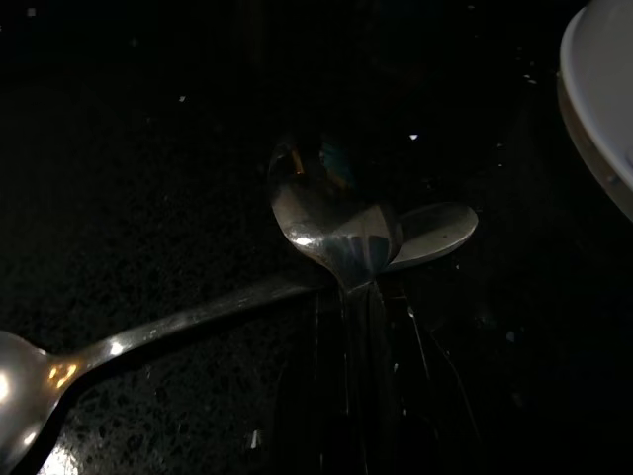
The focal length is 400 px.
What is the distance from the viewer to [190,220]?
0.139 m

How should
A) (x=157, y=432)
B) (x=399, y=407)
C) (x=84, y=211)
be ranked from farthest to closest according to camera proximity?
1. (x=84, y=211)
2. (x=157, y=432)
3. (x=399, y=407)

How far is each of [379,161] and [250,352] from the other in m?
0.085

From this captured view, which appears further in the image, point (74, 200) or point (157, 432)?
point (74, 200)

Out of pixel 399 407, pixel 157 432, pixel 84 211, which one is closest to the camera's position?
pixel 399 407

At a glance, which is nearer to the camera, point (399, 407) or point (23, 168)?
point (399, 407)

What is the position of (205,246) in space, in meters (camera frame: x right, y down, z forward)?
(-0.038, 0.004, 0.133)

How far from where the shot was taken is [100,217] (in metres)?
0.139

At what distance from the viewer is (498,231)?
0.137 metres

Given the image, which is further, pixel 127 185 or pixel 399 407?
pixel 127 185

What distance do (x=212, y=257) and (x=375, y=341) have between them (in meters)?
0.069

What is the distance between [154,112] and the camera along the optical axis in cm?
17.0

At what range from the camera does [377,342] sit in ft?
0.260

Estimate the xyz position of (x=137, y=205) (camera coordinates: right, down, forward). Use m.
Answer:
(-0.065, -0.011, 0.143)

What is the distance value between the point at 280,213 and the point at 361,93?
9.2 cm

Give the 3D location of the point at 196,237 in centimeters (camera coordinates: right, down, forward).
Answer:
(-4.2, 0.1, 13.5)

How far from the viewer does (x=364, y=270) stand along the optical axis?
0.324 ft

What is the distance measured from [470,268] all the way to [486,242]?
0.015m

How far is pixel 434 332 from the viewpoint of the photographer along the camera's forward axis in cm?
11.0

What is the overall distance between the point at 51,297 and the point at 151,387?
4.5cm

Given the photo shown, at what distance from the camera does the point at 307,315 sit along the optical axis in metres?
0.087

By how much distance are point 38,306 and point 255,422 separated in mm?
75

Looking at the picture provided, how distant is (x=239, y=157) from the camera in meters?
0.157
